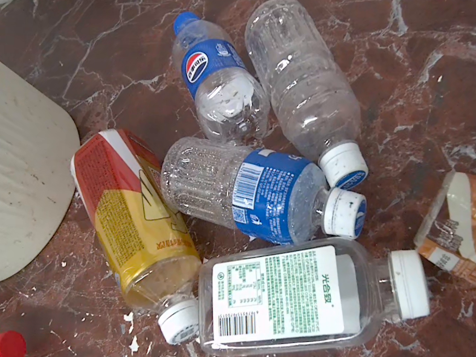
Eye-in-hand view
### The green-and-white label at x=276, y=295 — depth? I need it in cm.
Maybe 26 centimeters.

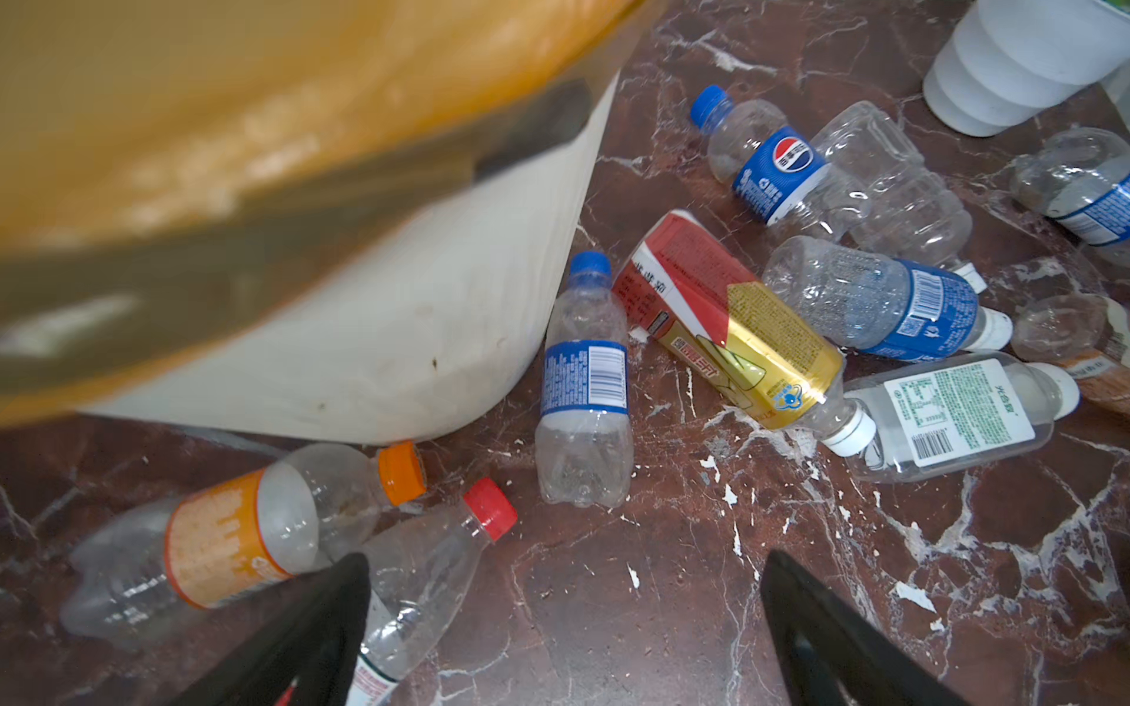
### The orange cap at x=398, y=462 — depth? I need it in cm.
Maybe 22 centimeters.

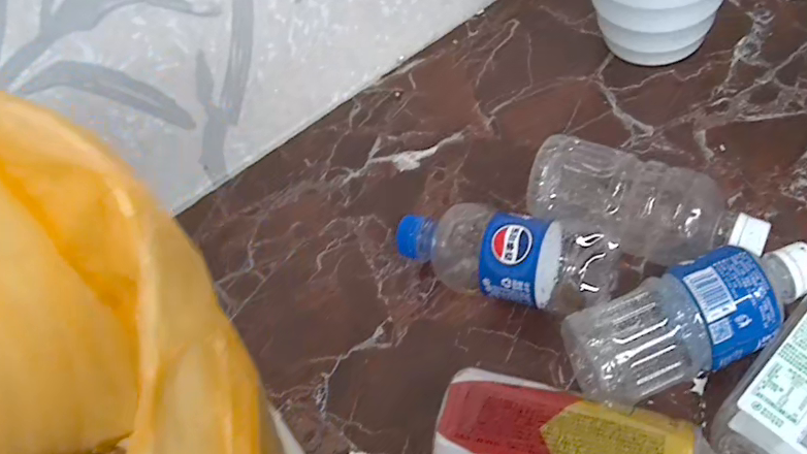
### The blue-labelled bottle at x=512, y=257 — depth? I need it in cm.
Maybe 46 centimeters.

